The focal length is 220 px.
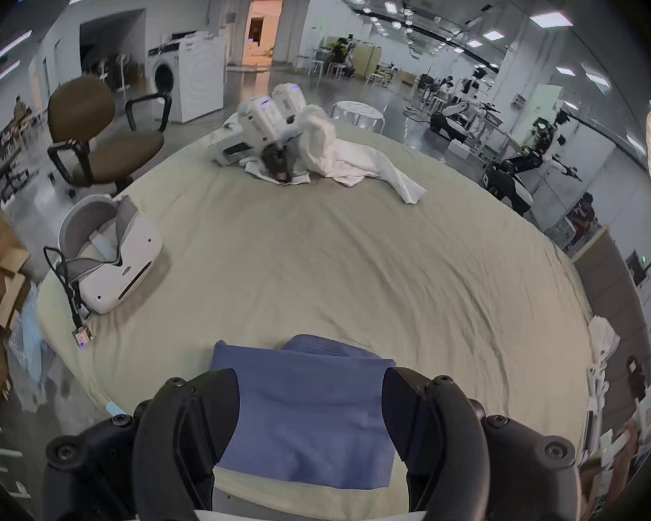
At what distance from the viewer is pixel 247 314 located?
0.319 m

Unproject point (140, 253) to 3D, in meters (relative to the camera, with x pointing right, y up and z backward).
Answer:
(-0.286, 0.014, -0.269)

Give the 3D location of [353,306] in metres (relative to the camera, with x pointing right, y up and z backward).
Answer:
(0.048, -0.078, -0.372)

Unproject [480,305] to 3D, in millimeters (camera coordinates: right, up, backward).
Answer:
(370, -102, -443)

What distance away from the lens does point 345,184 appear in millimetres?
590

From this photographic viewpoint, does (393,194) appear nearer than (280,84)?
Yes

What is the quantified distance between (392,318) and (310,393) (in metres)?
0.206

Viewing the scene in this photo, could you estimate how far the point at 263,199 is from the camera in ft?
1.601

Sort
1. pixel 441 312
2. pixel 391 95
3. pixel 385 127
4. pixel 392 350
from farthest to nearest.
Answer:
pixel 391 95
pixel 385 127
pixel 441 312
pixel 392 350

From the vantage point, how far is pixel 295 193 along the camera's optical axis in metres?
0.525

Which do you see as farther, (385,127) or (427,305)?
(385,127)

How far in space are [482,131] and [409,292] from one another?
4.503m

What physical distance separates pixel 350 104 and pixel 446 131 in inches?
108.70

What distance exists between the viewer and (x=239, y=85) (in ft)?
10.256

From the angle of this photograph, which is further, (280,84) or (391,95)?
(391,95)

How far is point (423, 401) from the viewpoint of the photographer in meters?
0.071

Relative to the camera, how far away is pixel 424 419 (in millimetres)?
66

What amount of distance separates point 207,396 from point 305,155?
52.2 centimetres

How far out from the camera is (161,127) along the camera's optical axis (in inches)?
33.10

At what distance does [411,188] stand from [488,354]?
49.6cm

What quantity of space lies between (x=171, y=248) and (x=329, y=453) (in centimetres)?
41.4

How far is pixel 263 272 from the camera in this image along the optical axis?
0.371 m

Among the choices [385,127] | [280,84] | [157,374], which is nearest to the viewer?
[157,374]
